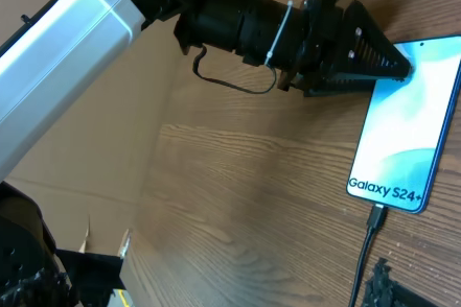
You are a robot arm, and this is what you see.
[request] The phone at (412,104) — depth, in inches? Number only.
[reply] 12.3
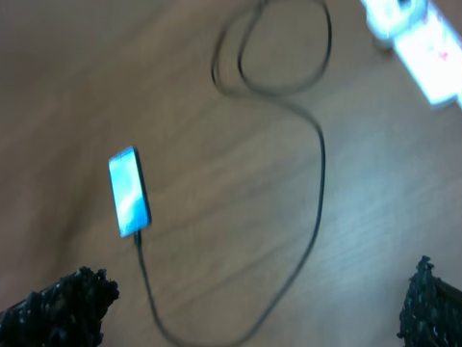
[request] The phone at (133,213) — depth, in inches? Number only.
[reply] 23.0
